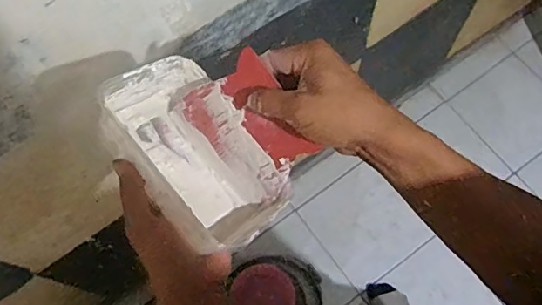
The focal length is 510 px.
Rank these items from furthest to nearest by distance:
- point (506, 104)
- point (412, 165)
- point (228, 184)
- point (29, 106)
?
point (506, 104) > point (29, 106) > point (228, 184) > point (412, 165)

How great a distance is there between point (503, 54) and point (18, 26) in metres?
1.51

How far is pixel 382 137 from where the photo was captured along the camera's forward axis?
15.70 inches

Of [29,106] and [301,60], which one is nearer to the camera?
[301,60]

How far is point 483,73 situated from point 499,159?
0.28 meters

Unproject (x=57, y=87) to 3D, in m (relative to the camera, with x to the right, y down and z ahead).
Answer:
(-0.248, -0.076, 0.595)

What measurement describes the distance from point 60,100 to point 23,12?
0.15 m

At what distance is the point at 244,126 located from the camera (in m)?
0.45

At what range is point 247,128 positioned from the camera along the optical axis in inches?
17.83

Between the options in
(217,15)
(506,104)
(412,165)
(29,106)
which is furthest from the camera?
(506,104)

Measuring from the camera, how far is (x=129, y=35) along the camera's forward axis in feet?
1.96

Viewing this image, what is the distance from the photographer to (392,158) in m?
0.41

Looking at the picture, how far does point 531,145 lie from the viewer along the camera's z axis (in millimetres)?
1549

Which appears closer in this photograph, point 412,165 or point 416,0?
point 412,165

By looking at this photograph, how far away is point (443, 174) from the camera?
16.03 inches

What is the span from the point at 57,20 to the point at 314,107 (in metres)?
0.29

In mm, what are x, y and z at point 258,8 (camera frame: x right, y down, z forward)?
(-18, -202, 715)

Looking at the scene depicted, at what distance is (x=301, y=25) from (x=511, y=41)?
1077mm

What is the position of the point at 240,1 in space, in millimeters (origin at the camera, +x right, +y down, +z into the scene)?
(-41, -200, 678)

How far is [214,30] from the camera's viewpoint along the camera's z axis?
2.285ft

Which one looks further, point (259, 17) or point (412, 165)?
point (259, 17)

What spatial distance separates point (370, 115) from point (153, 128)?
7.72 inches

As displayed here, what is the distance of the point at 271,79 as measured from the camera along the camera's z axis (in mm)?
436
